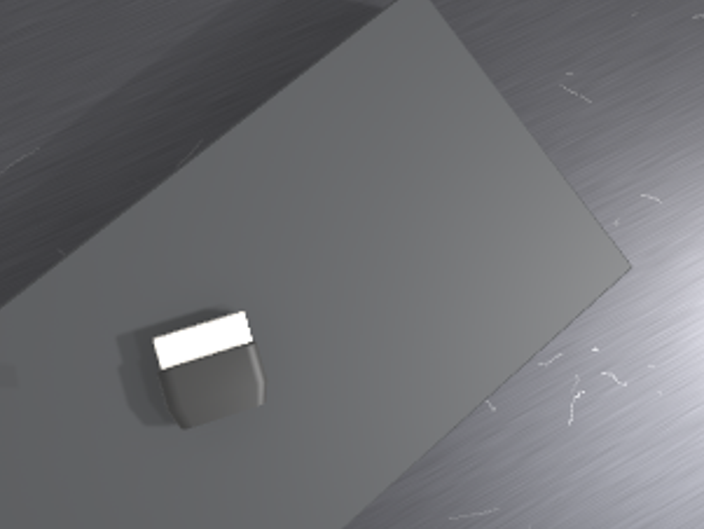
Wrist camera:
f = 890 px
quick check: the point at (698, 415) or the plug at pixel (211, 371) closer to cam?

plug at pixel (211, 371)

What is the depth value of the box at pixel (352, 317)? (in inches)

10.7

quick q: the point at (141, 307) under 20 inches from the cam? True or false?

true

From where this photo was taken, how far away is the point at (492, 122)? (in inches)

11.2

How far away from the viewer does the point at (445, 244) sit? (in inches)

11.0

